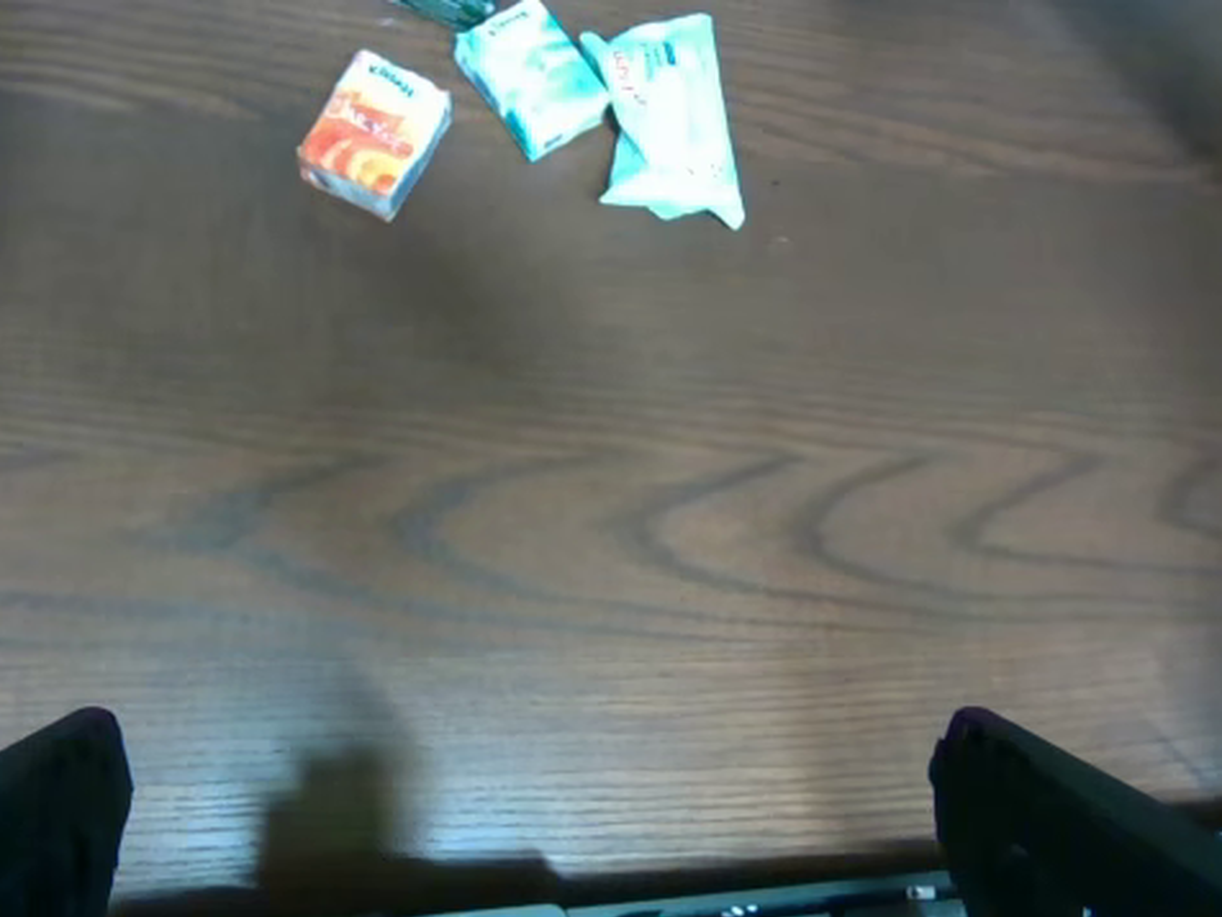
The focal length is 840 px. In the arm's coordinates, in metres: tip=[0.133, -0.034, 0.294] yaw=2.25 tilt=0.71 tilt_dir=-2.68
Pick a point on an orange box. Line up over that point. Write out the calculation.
Orange box: at (388, 114)
Where the gripper would land: (390, 687)
Error right in the image ≈ -0.017 m
Error up in the image ≈ 0.281 m
Image right, in the arm's axes = (cos(yaw), sin(yaw)) = (cos(2.25), sin(2.25)) = (-0.628, 0.778)
Image up, in the arm's axes = (-sin(yaw), cos(yaw)) = (-0.778, -0.628)
Move = error right · image right + error up · image up = -0.017 · (-0.628, 0.778) + 0.281 · (-0.778, -0.628) = (-0.208, -0.190) m
Goal = tip + move = (0.133, -0.034) + (-0.208, -0.190) = (-0.075, -0.224) m
Length of the move = √((-0.208)² + (-0.190)²) = 0.282 m
Lined up to begin with (within 0.02 m)? 0.282 ≥ 0.02, so no
